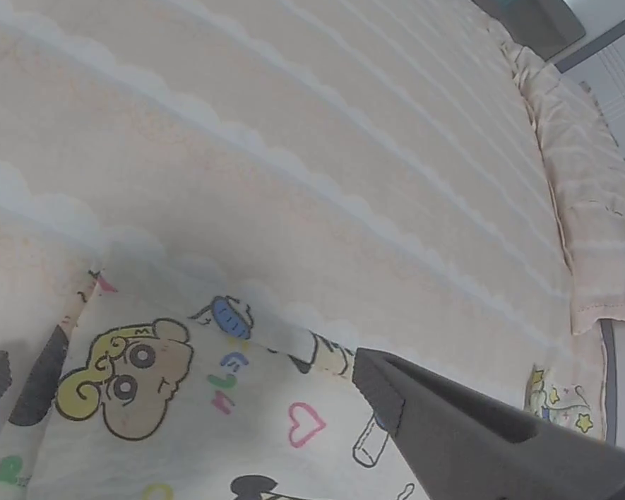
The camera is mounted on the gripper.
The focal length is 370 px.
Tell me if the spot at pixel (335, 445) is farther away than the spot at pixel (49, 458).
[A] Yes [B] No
A
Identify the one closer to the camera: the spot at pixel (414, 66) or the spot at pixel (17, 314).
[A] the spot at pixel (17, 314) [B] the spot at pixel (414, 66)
A
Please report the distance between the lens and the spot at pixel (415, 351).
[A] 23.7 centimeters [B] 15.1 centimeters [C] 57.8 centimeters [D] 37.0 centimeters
A
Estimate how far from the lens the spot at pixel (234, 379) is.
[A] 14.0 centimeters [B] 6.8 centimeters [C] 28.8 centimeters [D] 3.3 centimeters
A
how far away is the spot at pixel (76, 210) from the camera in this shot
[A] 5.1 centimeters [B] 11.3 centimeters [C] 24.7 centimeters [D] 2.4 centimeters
B
